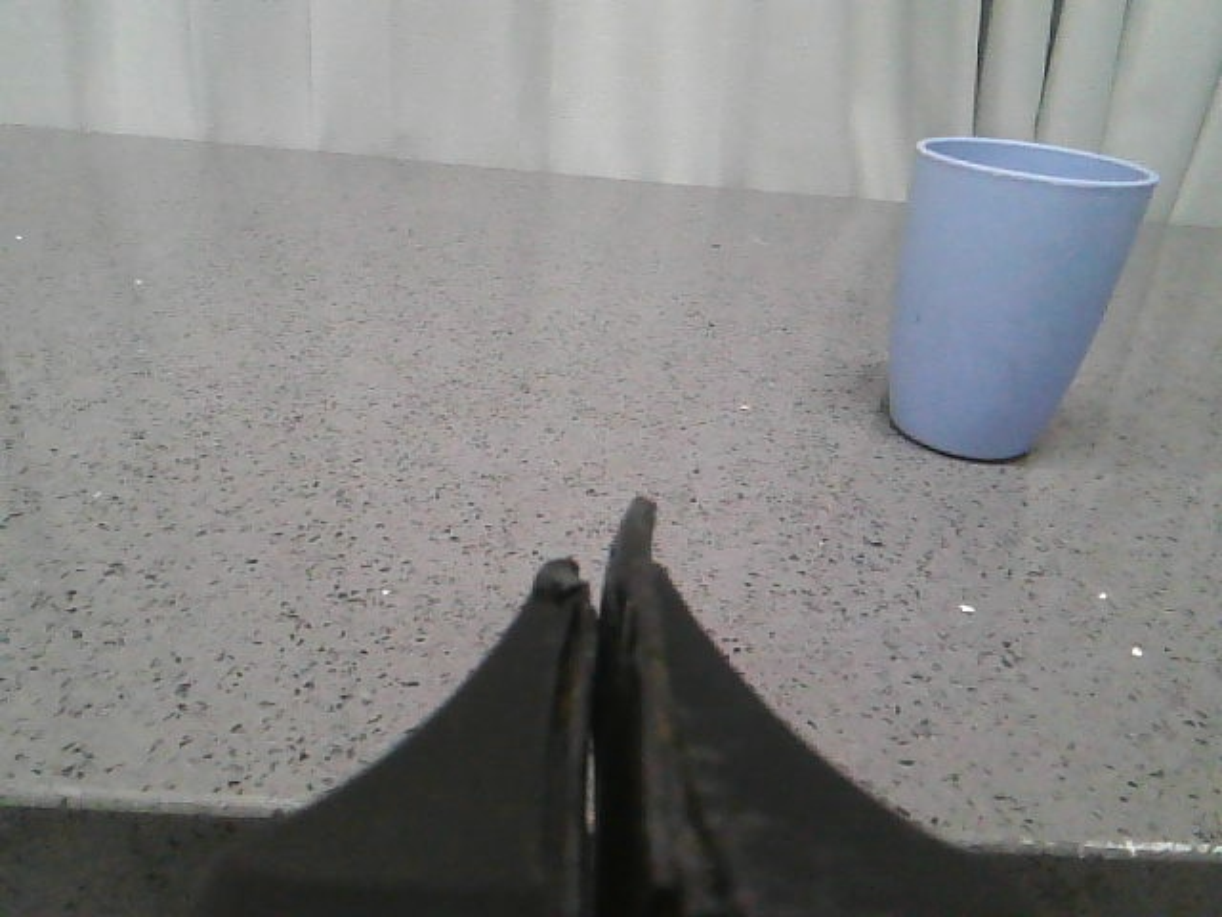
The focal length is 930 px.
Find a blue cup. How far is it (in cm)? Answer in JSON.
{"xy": [1009, 297], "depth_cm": 31.4}
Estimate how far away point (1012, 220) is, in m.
0.301
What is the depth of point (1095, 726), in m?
0.226
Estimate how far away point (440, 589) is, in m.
0.253
